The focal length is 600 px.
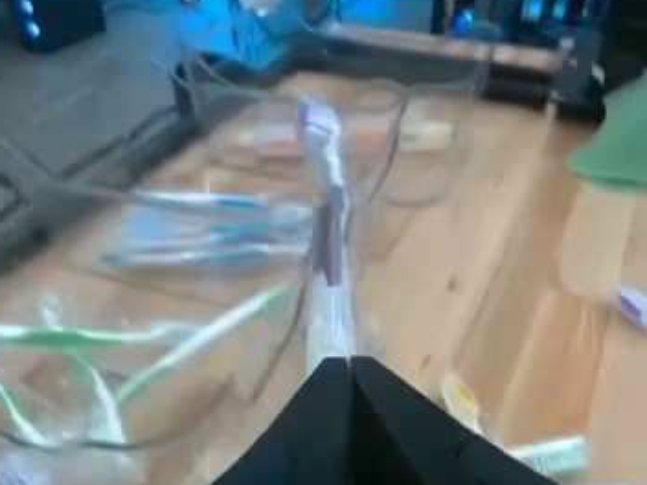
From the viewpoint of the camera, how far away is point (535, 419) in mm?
325

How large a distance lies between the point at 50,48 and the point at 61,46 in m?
0.070

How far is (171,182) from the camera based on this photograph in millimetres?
537

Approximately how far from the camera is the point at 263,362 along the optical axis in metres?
0.360

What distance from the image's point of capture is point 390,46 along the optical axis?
752mm

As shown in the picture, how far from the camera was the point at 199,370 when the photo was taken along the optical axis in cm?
35.5

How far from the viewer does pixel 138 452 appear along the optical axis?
0.307 m

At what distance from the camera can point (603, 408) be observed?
33.1 centimetres

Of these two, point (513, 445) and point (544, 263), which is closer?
point (513, 445)

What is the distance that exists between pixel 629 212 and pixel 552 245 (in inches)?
3.45

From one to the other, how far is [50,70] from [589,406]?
3527 mm

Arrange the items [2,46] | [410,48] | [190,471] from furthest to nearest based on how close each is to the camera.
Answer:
[2,46], [410,48], [190,471]

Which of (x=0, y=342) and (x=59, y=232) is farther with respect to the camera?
(x=59, y=232)

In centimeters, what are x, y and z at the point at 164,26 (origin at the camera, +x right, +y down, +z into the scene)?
(-100.9, -136.1, 380.5)

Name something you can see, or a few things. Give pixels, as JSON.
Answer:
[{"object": "handle", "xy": [337, 340]}]

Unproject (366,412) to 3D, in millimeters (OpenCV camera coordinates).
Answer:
(6, 24, 84)

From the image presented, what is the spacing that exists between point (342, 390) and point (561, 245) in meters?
0.409

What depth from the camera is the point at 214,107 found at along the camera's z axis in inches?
24.98
